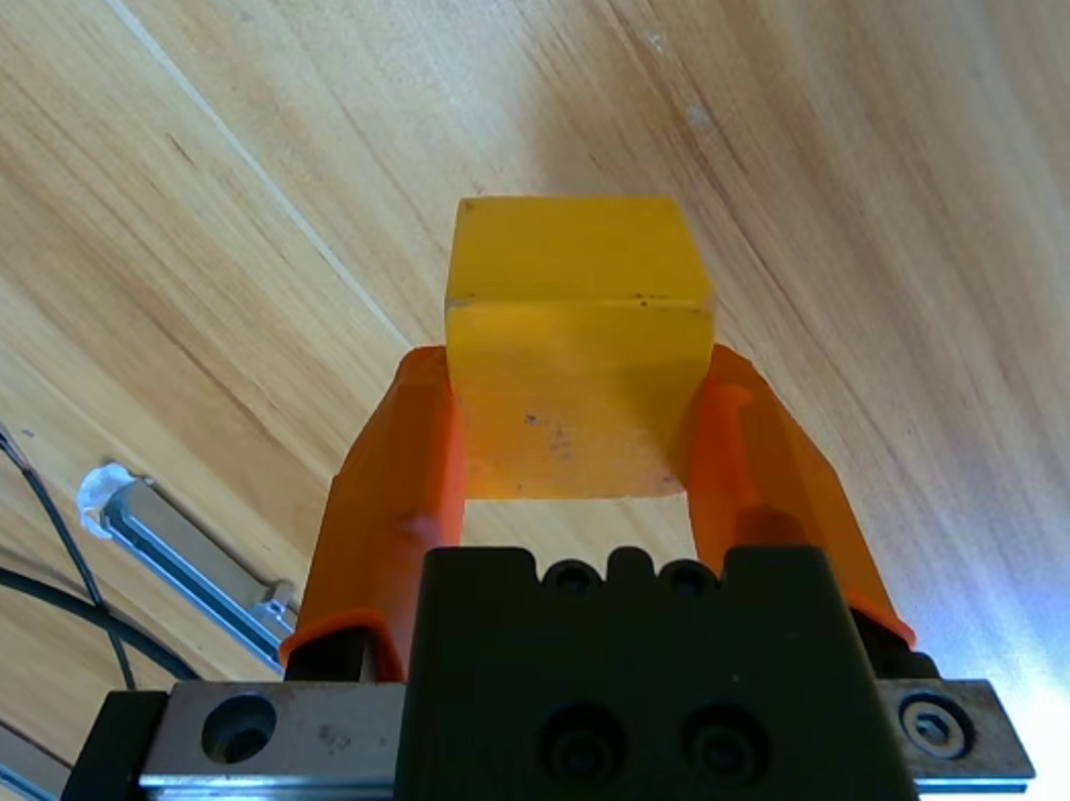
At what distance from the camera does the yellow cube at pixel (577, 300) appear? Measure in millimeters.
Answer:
119 mm.
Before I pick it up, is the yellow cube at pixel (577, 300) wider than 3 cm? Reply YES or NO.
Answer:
YES.
